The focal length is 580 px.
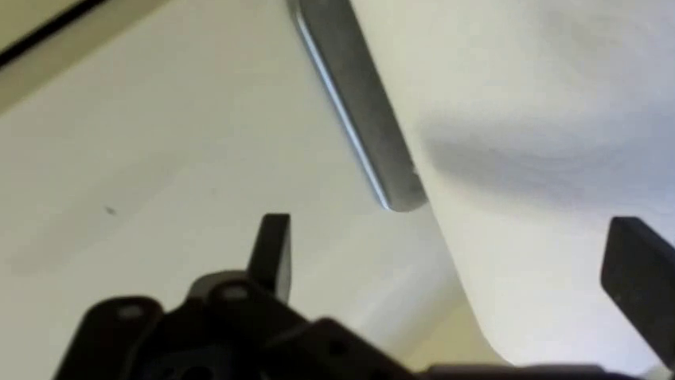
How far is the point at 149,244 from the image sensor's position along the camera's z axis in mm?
262

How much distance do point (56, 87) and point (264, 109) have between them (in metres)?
0.09

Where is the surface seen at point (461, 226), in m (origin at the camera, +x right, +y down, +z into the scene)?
(0.053, 0.016, 0.251)

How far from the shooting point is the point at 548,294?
0.846 feet

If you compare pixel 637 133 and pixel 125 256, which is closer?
pixel 637 133

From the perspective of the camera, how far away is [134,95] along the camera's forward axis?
0.758 feet

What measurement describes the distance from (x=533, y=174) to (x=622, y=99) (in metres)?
0.04

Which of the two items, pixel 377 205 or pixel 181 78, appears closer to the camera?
pixel 181 78

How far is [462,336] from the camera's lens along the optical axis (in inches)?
16.79

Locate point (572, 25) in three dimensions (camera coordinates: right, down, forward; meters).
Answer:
(0.067, -0.047, 0.164)

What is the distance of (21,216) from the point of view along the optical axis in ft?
0.74

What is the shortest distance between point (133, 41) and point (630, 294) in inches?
7.44

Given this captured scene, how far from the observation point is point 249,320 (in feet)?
0.35

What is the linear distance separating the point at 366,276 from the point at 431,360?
105 millimetres

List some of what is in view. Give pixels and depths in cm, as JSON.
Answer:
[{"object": "grey metal holder plate", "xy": [360, 89], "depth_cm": 28.9}]

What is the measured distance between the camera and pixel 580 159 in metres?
0.20

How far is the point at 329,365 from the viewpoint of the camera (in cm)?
8.8
